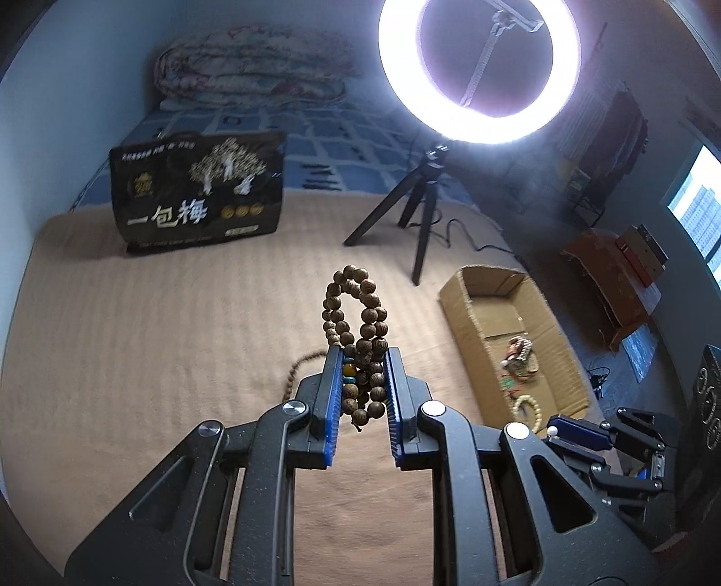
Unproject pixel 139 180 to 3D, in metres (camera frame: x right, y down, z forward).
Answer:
(-0.265, -0.123, 0.235)

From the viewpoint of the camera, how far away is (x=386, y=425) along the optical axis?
10.35 inches

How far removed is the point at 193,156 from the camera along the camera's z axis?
0.26 meters

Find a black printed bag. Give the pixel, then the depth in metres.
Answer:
(198, 194), 0.293 metres

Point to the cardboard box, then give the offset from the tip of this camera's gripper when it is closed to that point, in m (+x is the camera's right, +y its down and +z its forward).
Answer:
[505,334], offset (0.225, 0.043, 0.257)

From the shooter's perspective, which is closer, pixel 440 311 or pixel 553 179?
pixel 440 311

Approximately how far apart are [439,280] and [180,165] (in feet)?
1.34

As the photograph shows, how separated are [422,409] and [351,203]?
1.511 ft

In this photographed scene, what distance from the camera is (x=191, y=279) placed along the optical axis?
30.2 centimetres

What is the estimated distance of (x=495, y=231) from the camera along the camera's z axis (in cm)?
61.8

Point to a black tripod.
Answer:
(426,217)

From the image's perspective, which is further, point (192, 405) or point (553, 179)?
point (553, 179)

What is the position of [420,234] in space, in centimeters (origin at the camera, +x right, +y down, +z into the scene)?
(8.4, -7.1, 38.5)

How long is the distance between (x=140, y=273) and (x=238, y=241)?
150 millimetres

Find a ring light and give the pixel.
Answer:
[478,68]

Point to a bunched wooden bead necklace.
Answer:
(361,316)

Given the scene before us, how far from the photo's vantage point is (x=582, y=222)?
2.24 m

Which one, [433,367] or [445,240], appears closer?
[433,367]

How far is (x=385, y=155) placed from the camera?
0.74 metres

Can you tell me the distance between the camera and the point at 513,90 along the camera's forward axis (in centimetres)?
23.8

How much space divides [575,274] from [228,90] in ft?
6.63

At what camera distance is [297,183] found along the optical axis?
0.52 m
